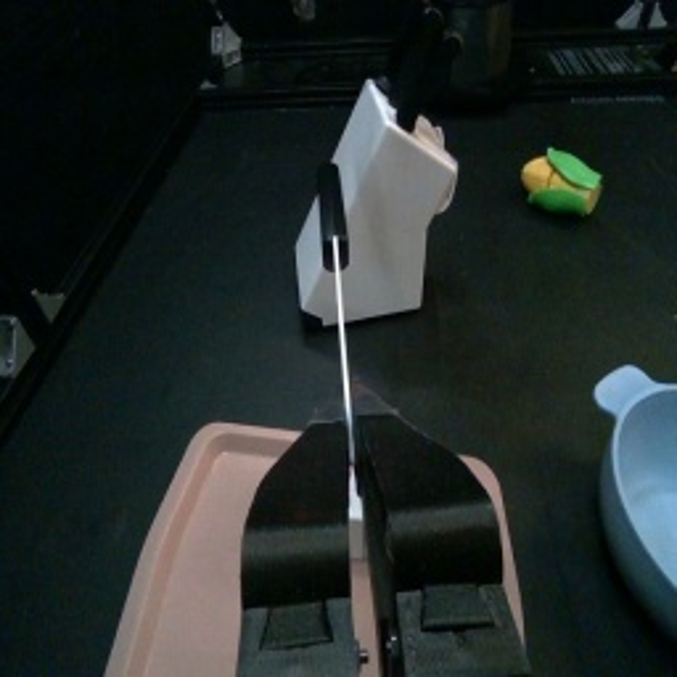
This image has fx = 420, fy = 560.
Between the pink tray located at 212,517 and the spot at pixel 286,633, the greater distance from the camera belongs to the pink tray located at 212,517.
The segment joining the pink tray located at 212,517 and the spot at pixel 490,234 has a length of 33.1 cm.
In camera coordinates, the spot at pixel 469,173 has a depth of 49.5 cm.
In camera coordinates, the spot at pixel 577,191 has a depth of 40.7 cm.
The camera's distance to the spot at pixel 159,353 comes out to 35.7 cm.
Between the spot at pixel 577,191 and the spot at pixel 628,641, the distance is 30.9 cm.
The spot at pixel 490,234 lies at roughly 42.6 cm from the camera.
